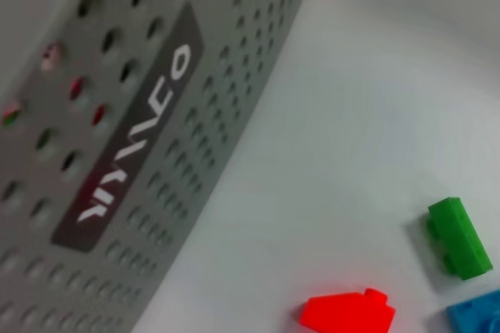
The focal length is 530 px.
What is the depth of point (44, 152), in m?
0.088
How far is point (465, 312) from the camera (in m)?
0.202
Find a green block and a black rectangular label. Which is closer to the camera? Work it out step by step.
Green block: at (450, 225), depth ~ 20.4 cm
Black rectangular label: at (102, 191), depth ~ 11.5 cm
Comparison: 11.5 < 20.4
Closer: black rectangular label
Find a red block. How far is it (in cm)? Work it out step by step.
Pixel: (356, 318)
Endpoints: (317, 297), (388, 329)
Size in pixels = sqrt((388 - 317)**2 + (329 - 297)**2) = 78 px
True size ~ 2.9 cm
Depth = focal length * true size / size in pixels = 530 * 2.9 / 78 = 19.7 cm
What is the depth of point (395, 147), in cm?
22.7
